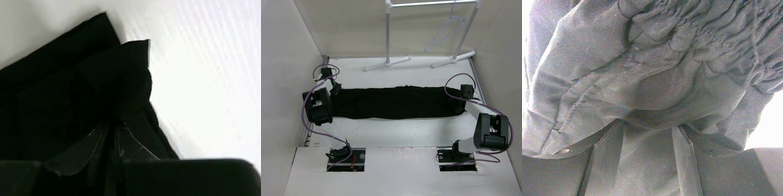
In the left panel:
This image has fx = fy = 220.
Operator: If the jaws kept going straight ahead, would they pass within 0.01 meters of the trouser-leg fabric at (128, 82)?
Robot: No
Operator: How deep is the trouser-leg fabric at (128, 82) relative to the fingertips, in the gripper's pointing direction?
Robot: About 0.7 inches.
